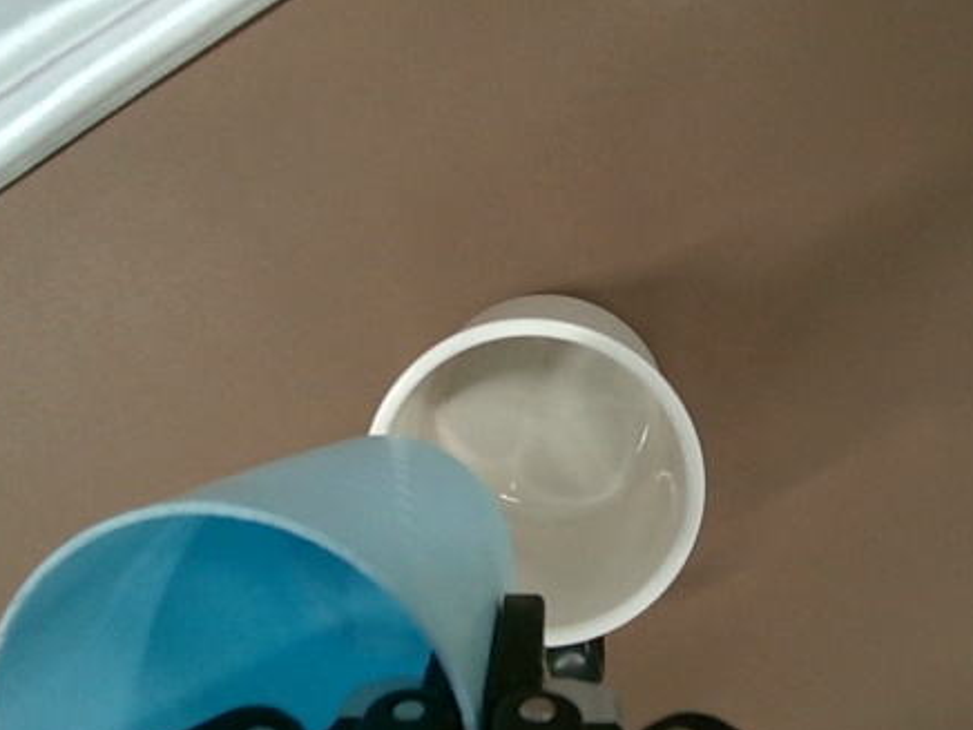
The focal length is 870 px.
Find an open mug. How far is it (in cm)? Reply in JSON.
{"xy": [554, 465], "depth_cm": 31.7}
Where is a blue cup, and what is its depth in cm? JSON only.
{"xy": [239, 637], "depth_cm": 17.5}
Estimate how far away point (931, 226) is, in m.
0.301
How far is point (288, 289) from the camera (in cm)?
31.6
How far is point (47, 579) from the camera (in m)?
0.129
